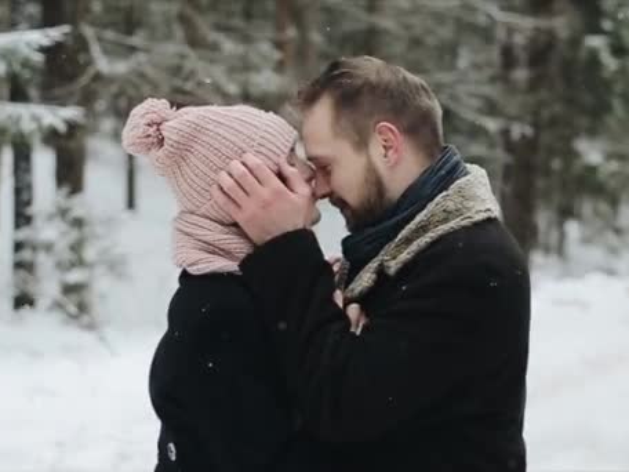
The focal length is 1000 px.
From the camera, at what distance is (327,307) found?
7.36 ft

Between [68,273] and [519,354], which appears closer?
[519,354]

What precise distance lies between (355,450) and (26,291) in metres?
12.7

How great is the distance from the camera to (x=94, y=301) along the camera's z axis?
48.1 ft

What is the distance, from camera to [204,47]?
1820cm

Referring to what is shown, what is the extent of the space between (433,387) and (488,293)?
0.25m

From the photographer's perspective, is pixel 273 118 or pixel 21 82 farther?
pixel 21 82

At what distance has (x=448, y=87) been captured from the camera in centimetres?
2073

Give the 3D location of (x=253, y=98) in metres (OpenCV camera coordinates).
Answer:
(-1.10, -2.46, 17.93)

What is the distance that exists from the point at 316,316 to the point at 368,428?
276 millimetres

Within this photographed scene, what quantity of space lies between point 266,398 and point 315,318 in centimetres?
22

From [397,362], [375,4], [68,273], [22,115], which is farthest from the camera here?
[375,4]

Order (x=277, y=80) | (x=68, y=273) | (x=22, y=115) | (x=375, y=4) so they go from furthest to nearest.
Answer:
(x=375, y=4) > (x=277, y=80) > (x=68, y=273) > (x=22, y=115)

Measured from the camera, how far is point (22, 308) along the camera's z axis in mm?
14359

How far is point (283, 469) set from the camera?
228cm

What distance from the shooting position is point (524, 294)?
2.41 meters

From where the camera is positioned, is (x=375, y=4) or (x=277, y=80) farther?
(x=375, y=4)

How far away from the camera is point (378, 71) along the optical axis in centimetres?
245

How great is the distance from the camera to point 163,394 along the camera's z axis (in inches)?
94.0

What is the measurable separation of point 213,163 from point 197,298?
32 centimetres

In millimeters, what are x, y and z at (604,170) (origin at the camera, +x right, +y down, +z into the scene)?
(7045, -1590, 24180)

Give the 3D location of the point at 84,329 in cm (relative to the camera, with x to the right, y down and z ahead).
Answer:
(-305, 124, 1328)

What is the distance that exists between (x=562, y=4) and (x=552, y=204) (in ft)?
27.7
